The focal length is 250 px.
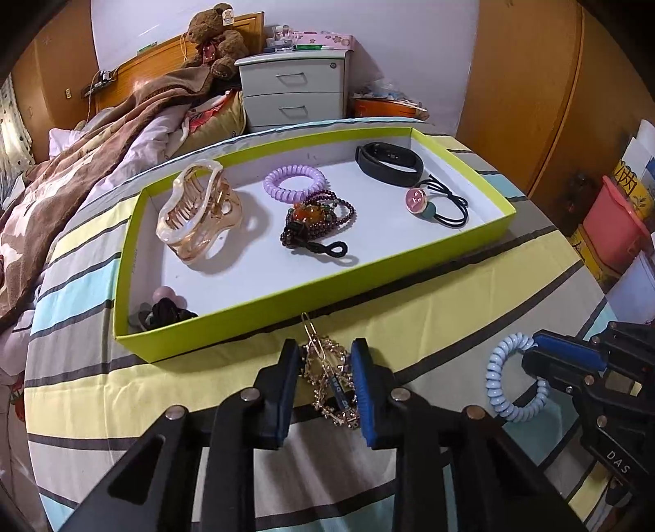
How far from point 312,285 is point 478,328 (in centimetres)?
10.4

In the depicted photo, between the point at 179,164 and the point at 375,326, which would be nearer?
the point at 375,326

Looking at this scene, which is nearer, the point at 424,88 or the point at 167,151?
the point at 167,151

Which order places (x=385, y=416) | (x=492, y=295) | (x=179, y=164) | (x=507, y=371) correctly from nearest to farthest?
(x=385, y=416) → (x=507, y=371) → (x=492, y=295) → (x=179, y=164)

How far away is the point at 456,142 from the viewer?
28.5cm

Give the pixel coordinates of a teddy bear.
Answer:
(212, 38)

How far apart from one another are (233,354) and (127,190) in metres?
0.267

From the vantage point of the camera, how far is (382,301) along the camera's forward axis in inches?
5.58

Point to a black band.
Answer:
[388,162]

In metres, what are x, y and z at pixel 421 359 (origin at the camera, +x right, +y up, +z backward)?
(0.051, -0.041, -0.121)

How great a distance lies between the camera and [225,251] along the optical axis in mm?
160

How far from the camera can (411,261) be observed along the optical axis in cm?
13.2

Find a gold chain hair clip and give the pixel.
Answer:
[328, 376]

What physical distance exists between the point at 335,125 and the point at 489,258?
0.846ft

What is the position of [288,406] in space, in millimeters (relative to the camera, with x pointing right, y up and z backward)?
(-12, -44, -80)

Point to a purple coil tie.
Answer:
(293, 181)

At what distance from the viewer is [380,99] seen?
928 millimetres

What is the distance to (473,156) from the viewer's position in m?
0.262

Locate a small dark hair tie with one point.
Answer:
(164, 310)

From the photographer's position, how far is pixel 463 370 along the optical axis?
11.7 centimetres

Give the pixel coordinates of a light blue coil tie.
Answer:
(507, 376)

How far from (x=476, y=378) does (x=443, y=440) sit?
6.8cm

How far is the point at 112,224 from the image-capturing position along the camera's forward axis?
190 millimetres
